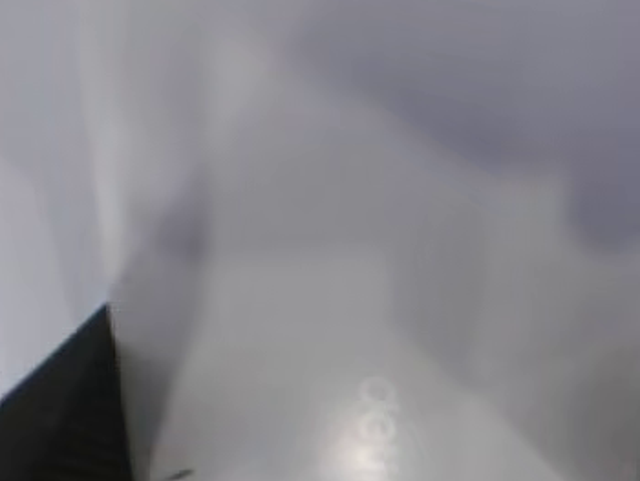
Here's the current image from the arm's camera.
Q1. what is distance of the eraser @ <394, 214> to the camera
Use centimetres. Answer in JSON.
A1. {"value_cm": 9.2}

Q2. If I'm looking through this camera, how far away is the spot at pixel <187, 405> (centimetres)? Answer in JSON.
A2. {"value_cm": 10.4}

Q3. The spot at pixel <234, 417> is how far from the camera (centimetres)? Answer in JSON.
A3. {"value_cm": 10.4}

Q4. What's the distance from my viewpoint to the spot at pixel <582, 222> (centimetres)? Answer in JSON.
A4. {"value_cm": 9.0}

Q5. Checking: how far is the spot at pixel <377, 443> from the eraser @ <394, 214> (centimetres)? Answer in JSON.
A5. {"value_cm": 2.8}

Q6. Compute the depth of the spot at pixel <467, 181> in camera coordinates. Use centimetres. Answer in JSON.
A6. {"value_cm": 9.0}

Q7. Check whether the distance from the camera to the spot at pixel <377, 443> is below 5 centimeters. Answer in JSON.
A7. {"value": false}

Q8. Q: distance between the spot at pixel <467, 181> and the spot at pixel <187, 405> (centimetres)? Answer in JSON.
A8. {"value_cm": 4.1}

